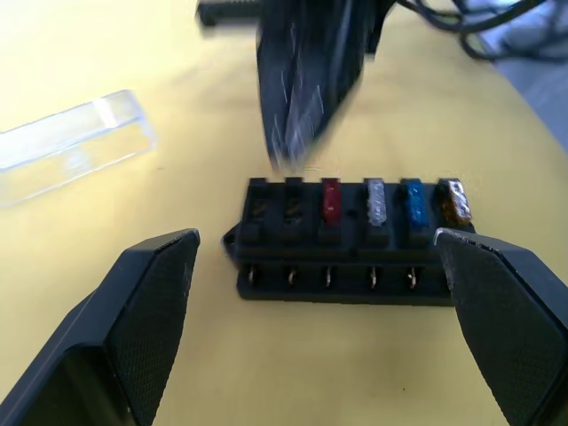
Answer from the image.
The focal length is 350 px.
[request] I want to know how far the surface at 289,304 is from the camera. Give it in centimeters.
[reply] 13.9 centimeters
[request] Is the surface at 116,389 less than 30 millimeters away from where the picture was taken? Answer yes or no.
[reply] no
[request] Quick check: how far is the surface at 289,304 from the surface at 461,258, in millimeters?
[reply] 71 millimeters
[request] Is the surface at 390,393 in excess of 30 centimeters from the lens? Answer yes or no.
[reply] no
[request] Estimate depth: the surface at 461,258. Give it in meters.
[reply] 0.088 meters
